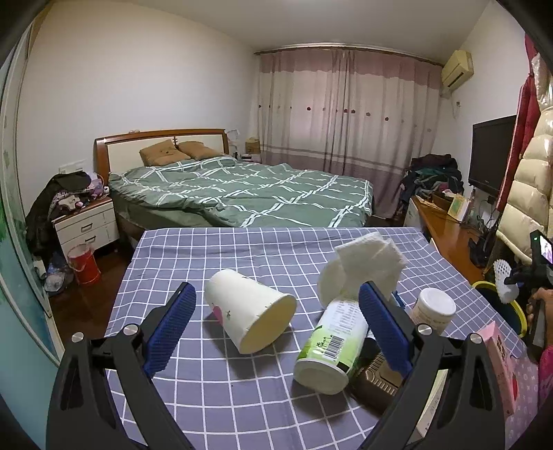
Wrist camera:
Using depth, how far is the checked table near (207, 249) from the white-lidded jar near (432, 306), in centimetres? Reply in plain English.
About 35 centimetres apart.
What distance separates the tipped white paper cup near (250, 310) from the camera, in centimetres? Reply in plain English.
Estimated at 19 centimetres.
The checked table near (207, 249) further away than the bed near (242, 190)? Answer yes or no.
no
